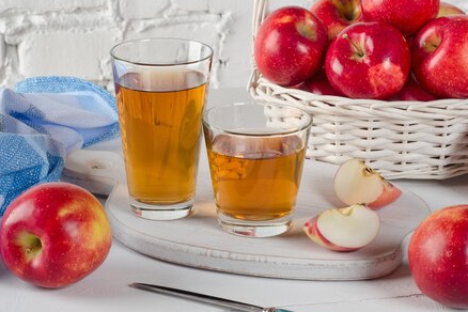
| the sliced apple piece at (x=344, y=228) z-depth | 100.9 centimetres. |
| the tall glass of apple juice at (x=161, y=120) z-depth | 104.8 centimetres. |
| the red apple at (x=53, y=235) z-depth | 97.9 centimetres. |
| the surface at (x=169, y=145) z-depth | 105.8 centimetres. |
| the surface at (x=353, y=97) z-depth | 115.9 centimetres. |
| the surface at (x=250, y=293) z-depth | 98.6 centimetres. |
